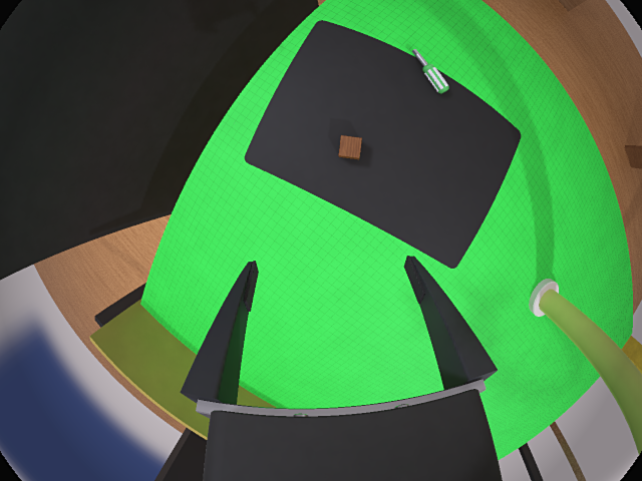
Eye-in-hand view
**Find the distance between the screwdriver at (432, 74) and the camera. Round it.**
approx. 0.28 meters

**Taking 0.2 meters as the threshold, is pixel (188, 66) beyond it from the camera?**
yes

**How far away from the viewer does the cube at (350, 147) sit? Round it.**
approx. 0.32 meters

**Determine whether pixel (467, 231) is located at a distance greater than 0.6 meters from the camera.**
no

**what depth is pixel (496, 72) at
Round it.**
approx. 0.28 meters

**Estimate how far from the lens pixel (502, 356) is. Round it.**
approx. 0.43 meters

